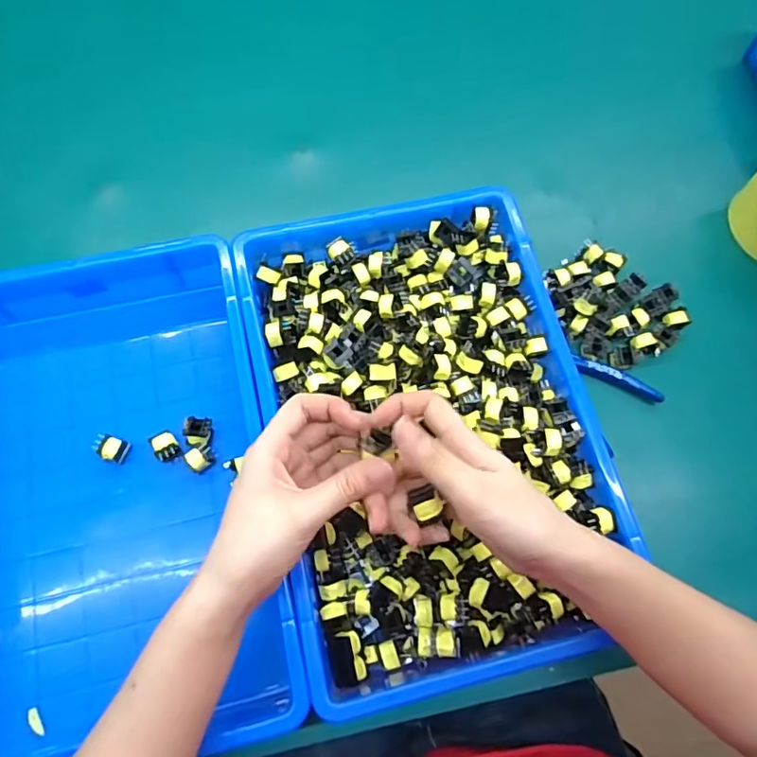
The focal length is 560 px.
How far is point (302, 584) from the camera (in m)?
0.414
